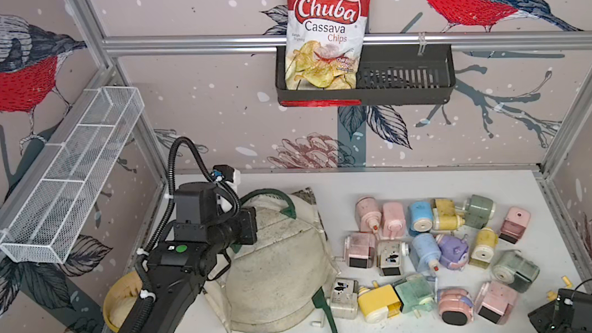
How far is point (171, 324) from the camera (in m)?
0.510
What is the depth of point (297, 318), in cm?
92.5
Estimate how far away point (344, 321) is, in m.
0.915
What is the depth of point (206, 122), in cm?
115.7
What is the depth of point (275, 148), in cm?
122.6
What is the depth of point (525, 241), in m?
1.044
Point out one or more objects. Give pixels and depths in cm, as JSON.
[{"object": "pink square pencil sharpener", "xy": [514, 223], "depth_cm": 103.1}]
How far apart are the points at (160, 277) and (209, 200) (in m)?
0.145
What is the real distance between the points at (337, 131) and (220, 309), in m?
0.597
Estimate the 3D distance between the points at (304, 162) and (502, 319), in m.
0.710
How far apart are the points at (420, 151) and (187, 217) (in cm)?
80.2
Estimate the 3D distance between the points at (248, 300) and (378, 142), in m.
0.590
